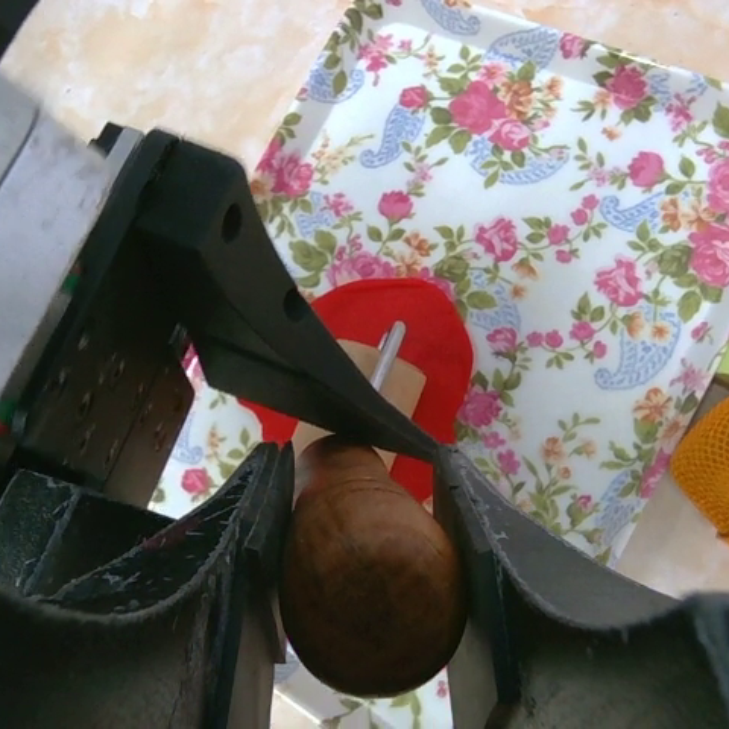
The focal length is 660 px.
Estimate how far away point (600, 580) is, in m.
0.076
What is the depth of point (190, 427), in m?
0.303
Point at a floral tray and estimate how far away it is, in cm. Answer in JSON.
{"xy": [506, 163], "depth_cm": 29.2}
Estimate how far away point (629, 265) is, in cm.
27.0
